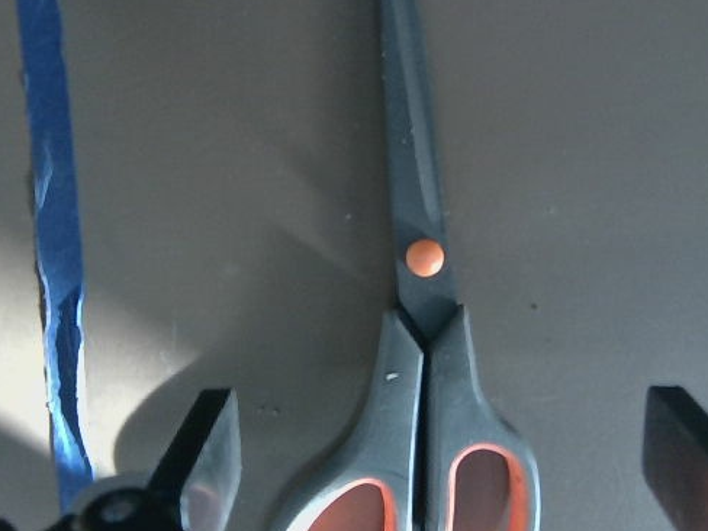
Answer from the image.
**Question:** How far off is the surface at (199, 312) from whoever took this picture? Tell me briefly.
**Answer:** I'd estimate 183 mm.

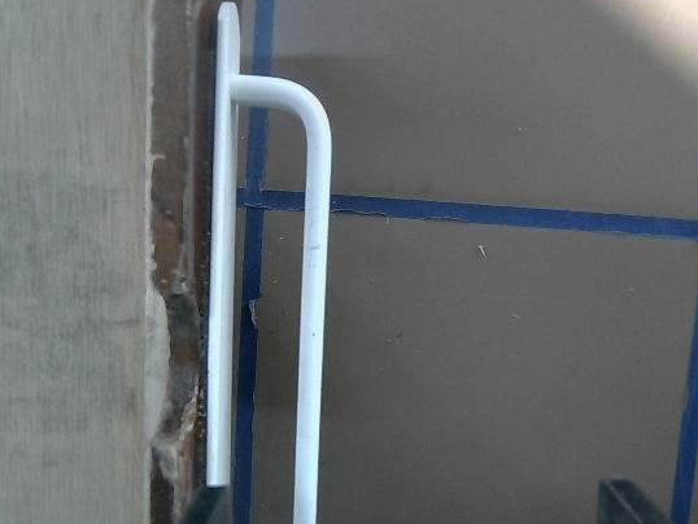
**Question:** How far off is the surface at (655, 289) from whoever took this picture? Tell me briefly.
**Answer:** I'd estimate 302 mm.

